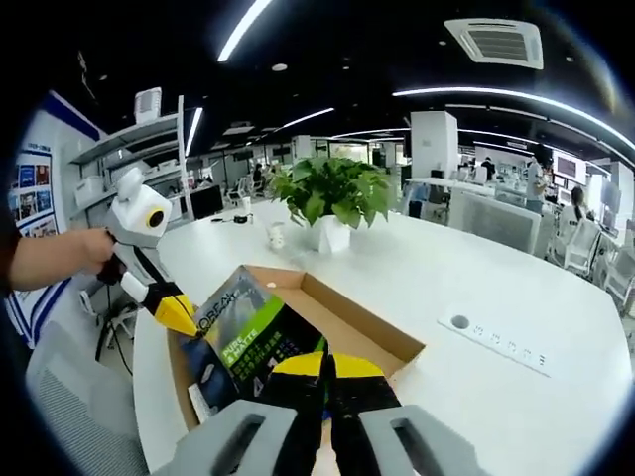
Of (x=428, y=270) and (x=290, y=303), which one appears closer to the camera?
(x=290, y=303)

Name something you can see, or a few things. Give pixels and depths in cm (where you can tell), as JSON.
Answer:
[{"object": "grey chair", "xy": [69, 397]}, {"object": "potted plant", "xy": [332, 193], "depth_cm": 56.3}, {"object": "open cardboard shoe box", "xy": [372, 332], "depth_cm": 32.2}, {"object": "white table", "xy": [516, 278]}, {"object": "round cable port", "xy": [458, 321]}, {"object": "small white cup", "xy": [275, 235], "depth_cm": 71.1}]

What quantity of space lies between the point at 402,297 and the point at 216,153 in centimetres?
699.4

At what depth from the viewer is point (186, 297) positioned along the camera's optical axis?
0.193m

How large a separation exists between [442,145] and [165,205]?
5631 millimetres

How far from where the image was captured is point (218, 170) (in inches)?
219.65

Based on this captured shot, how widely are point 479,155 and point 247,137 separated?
7216 millimetres

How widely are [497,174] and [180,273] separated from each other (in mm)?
6399

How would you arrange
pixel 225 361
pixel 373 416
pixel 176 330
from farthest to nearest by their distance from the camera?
pixel 176 330, pixel 225 361, pixel 373 416

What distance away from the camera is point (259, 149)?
5.882 meters

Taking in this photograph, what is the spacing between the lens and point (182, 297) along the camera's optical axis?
188 millimetres

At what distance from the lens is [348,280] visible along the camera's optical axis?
52.0 cm

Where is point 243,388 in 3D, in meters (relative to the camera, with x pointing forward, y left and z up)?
(0.137, 0.068, -0.108)

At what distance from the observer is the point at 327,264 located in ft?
1.976

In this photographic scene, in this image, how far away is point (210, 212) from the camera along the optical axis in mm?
2289

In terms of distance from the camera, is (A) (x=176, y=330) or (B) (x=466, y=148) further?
(B) (x=466, y=148)

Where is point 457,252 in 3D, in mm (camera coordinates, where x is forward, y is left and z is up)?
(617, -446, 13)

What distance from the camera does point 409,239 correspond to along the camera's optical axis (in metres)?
0.738
